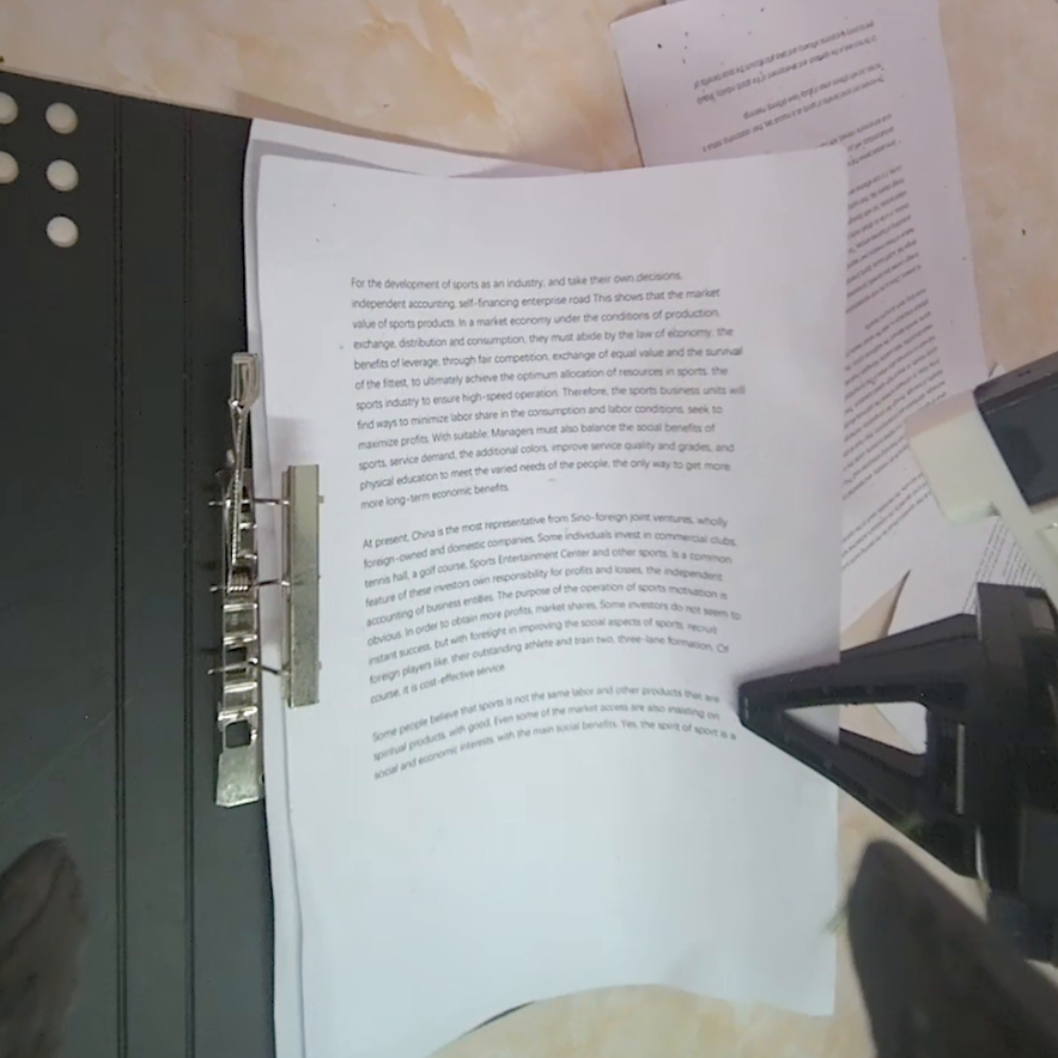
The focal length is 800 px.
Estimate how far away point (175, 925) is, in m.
0.247
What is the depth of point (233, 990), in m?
0.258
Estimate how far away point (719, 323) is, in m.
0.317
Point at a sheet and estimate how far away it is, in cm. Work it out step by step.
Position in the image: (554, 407)
Edge pixels: (550, 179), (559, 994)
Size in the image = √((559 - 550)² + (994 - 179)²) = 815 px
Real size ≈ 30.6 cm
Depth = focal length × real size / size in the image = 800 × 30.6 / 815 = 30.0 cm
